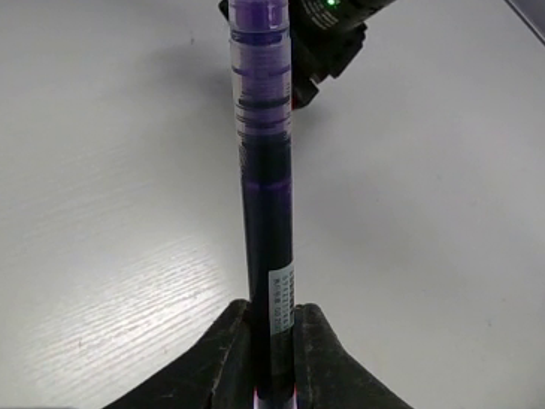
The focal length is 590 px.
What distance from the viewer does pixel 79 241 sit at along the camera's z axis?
42.0cm

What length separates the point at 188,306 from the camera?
41.9 cm

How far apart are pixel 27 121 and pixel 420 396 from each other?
36.8 centimetres

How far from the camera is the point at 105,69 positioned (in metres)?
0.508

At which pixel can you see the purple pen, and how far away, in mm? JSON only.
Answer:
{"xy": [262, 167], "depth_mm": 104}

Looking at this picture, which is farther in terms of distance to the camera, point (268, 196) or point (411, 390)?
point (411, 390)

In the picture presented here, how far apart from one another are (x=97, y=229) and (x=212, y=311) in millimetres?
102

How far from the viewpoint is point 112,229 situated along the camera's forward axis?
43.3 centimetres

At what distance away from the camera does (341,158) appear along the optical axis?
0.540 m

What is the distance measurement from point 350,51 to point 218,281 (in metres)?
0.211

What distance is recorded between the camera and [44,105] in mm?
470

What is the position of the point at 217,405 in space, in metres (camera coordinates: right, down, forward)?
(-0.008, 0.029, 0.084)

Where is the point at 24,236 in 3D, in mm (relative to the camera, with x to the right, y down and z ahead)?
(-171, 23, 409)

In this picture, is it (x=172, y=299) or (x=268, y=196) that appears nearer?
(x=268, y=196)

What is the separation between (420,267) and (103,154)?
279 millimetres

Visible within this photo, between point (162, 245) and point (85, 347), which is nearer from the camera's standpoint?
point (85, 347)

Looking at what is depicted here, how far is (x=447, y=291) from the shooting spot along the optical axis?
499mm

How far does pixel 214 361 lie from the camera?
100mm
